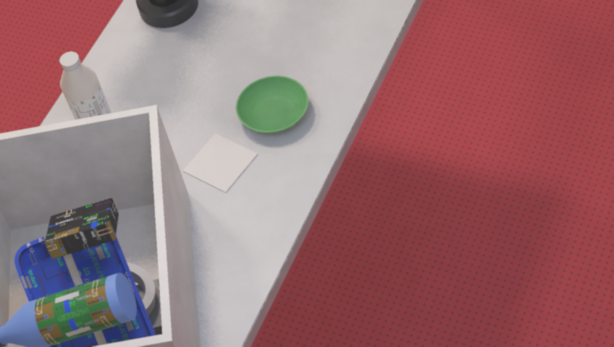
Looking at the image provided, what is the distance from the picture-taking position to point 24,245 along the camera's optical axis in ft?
6.116

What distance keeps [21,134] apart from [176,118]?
1.106ft

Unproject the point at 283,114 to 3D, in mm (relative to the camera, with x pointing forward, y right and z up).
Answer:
(2140, -39, 97)

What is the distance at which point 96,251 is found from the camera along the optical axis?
188.2 cm

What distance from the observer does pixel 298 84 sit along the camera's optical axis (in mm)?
2143

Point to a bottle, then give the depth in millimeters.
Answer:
(82,88), 2068 millimeters

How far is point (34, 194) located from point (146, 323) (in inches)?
11.92

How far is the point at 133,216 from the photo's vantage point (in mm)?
2058

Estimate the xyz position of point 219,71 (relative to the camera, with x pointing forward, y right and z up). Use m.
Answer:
(2.224, -0.150, 0.175)

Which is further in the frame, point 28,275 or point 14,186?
point 14,186

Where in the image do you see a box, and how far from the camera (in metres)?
(82, 228), 1.792 metres

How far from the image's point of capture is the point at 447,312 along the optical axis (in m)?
2.586

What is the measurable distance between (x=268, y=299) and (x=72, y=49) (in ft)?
4.651

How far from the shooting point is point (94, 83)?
2080 mm

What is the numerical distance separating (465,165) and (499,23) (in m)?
0.420

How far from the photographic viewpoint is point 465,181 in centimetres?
277.2

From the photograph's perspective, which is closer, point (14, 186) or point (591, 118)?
point (14, 186)

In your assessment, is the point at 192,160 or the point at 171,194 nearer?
the point at 171,194

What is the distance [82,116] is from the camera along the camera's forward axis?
2115 mm
